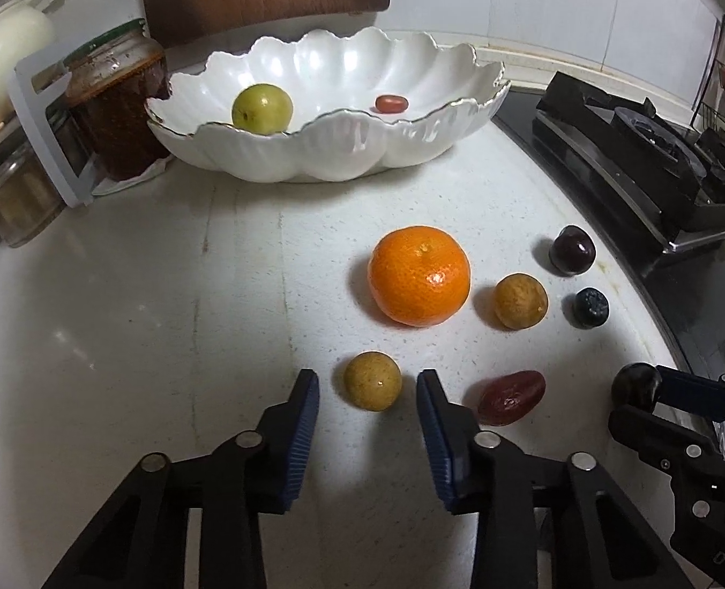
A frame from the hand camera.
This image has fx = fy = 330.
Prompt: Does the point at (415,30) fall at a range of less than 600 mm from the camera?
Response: Yes.

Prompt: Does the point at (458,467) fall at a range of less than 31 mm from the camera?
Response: No.

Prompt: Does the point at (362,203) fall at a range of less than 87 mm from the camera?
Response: No.

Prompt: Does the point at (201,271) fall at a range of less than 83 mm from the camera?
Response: No.

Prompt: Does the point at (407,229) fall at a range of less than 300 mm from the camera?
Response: Yes.

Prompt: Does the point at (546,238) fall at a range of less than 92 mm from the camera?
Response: No.

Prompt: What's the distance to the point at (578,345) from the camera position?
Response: 140 mm.

